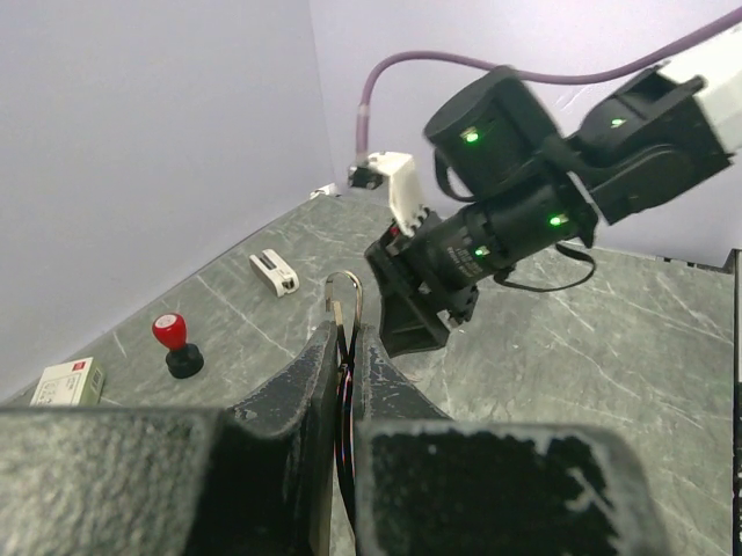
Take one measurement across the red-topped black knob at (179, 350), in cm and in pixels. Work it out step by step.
Physical size ≈ 8.1 cm
Endpoints: (161, 315), (192, 375)
Apparent size = √((192 - 161)² + (375 - 315)²) = 68 px
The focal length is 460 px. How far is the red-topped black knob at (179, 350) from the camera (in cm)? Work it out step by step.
Depth = focal length · physical size / apparent size = 460 · 8.1 / 68 = 54.8 cm
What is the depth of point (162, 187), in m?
0.665
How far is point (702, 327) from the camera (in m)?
0.527
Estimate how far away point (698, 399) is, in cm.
44.7
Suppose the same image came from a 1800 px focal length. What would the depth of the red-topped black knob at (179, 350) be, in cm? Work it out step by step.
Depth = focal length · physical size / apparent size = 1800 · 8.1 / 68 = 214.4 cm
